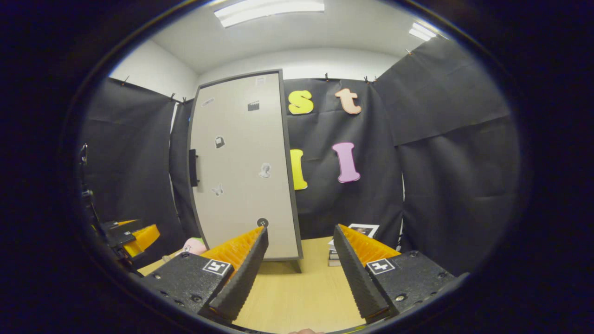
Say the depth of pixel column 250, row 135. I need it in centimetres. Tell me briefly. The range from the camera to pixel column 250, row 135 is 40.5 centimetres.
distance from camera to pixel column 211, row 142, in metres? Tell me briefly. Pixel column 211, row 142 lies at roughly 0.404 metres from the camera.
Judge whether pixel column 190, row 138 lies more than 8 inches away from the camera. Yes.
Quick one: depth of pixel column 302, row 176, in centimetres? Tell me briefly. The depth of pixel column 302, row 176 is 85.2 centimetres.
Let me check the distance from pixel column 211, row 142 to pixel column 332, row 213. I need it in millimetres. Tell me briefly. distance from pixel column 211, row 142 to pixel column 332, row 213 is roughly 748 millimetres
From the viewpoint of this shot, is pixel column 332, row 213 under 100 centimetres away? Yes.
